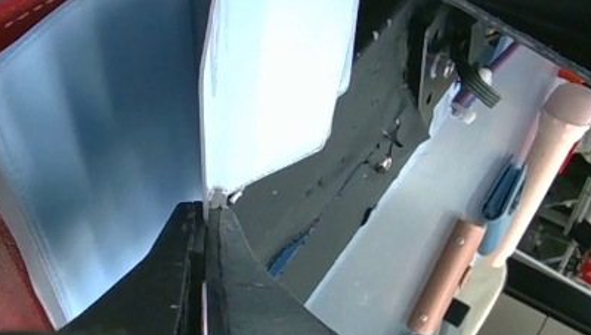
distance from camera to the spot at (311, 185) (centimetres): 26.9
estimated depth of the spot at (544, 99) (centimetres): 69.1
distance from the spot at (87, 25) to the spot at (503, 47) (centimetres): 33.9
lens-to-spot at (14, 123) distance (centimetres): 10.8
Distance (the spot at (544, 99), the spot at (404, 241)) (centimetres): 32.4
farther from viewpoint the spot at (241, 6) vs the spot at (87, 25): spot at (241, 6)
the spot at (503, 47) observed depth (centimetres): 41.0
